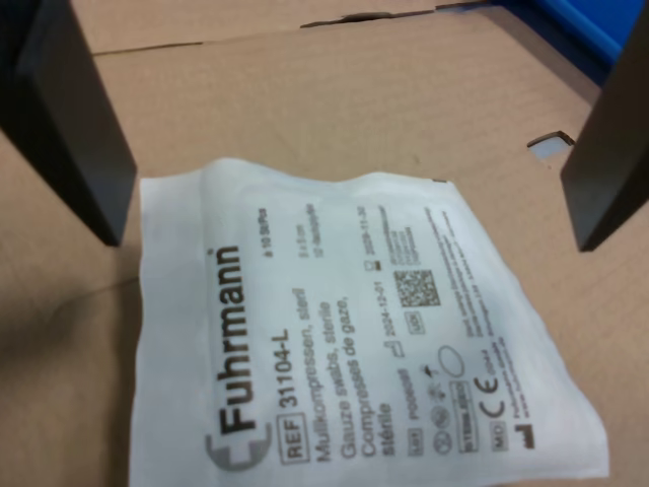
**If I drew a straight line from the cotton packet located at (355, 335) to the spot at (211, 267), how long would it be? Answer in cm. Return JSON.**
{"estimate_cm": 2.9}

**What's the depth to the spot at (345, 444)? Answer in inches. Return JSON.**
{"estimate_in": 4.0}

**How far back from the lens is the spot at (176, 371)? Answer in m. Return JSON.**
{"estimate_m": 0.105}

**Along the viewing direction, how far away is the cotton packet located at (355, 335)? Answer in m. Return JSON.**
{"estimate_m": 0.112}

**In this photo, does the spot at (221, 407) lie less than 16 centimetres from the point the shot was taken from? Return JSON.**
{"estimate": true}

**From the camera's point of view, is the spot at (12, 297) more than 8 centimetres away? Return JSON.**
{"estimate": true}

